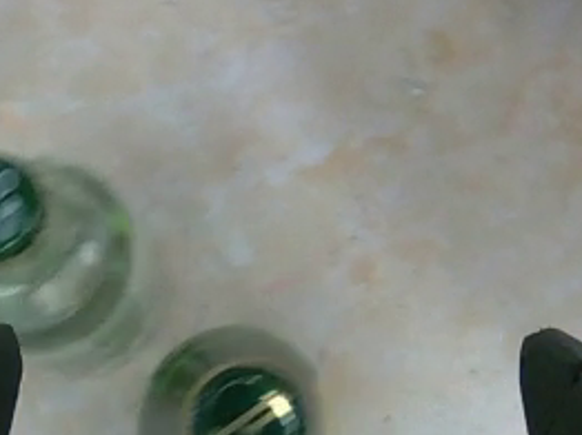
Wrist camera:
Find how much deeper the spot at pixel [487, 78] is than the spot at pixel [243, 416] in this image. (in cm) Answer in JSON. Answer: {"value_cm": 22.7}
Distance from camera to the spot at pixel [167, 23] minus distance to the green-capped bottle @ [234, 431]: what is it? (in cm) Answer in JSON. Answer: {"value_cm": 22.2}
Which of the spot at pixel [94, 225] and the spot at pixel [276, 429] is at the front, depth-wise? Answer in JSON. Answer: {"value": "spot at pixel [276, 429]"}
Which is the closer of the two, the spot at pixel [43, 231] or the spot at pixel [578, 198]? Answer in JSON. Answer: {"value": "spot at pixel [43, 231]"}
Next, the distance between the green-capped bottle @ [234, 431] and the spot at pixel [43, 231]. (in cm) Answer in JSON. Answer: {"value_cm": 7.2}
